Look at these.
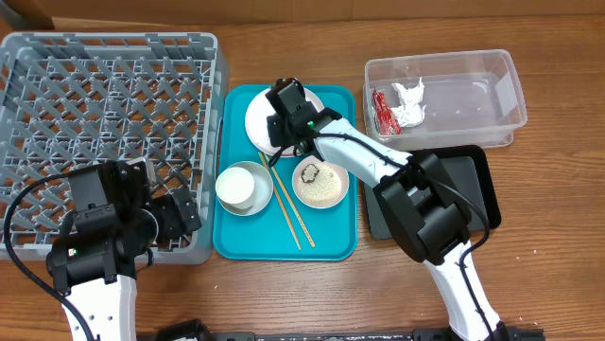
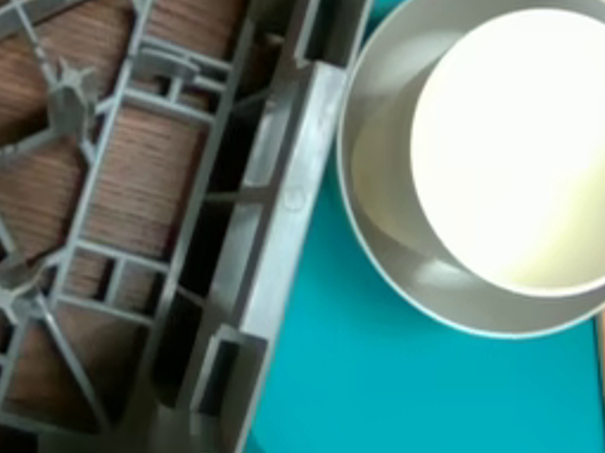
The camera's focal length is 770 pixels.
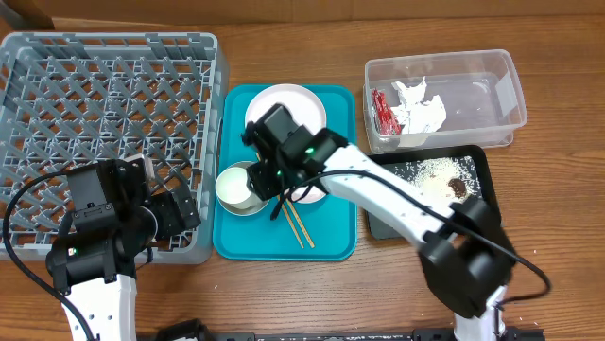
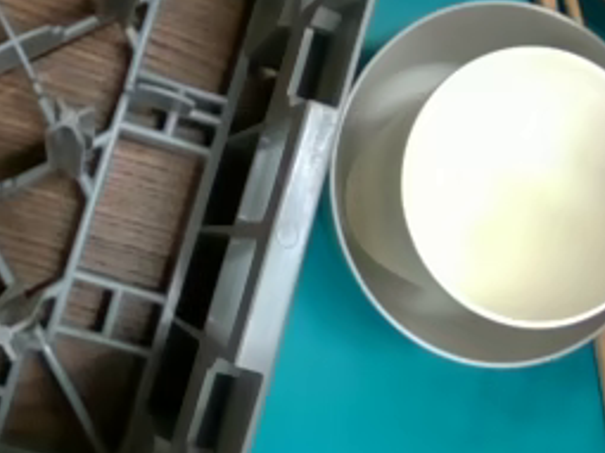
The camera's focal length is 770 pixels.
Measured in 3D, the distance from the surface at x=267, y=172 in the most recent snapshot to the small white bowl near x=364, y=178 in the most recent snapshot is 41 millimeters.
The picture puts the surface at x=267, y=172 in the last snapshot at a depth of 199 millimeters.
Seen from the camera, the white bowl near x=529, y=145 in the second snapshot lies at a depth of 214 millimeters.
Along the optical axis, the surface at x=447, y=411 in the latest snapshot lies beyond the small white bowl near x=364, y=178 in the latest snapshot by 74 millimeters.
